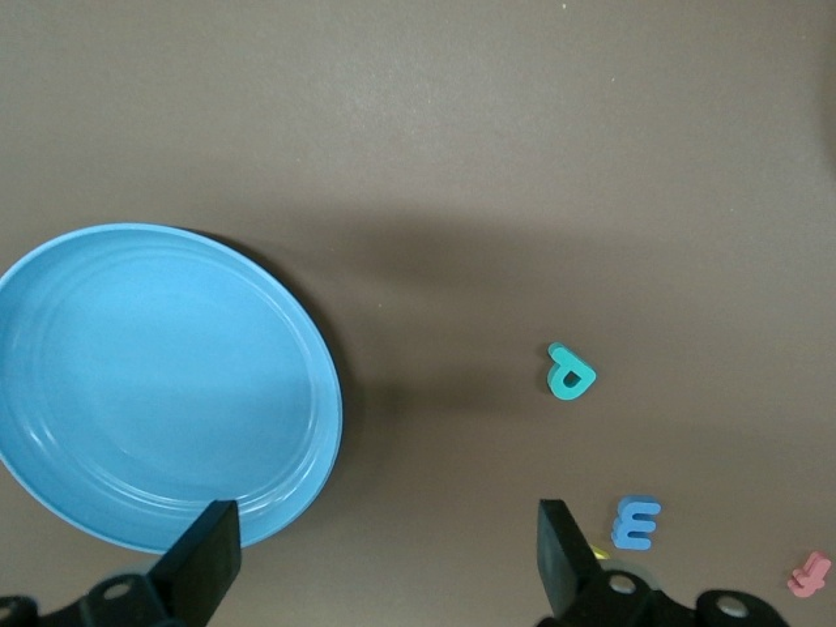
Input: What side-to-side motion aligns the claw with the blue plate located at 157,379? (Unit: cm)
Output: Left 14.2 cm
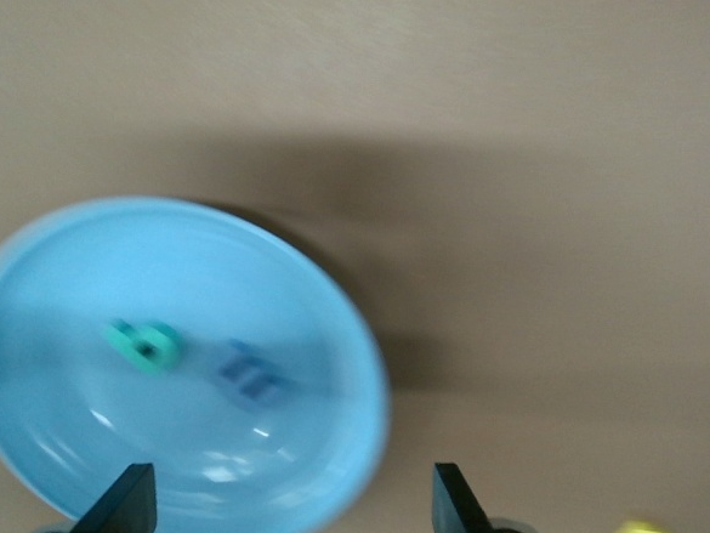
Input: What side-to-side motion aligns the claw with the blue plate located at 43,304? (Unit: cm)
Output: Left 12.2 cm
